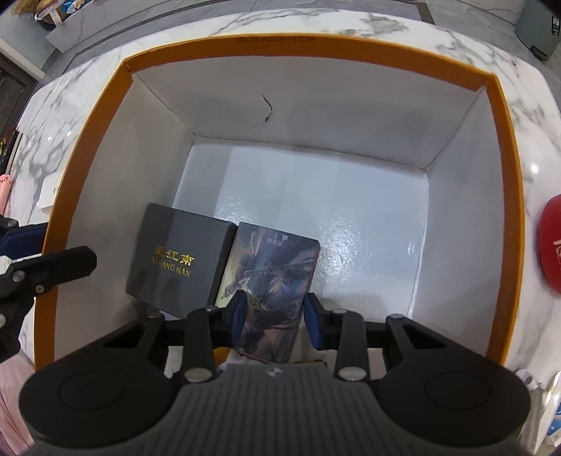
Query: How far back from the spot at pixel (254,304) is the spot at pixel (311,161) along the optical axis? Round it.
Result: 4 centimeters
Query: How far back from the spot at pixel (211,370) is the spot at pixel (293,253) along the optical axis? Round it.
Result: 10 centimeters
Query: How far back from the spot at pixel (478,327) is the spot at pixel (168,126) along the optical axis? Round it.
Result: 11 centimeters
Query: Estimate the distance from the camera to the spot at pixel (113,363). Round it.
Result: 5 centimeters
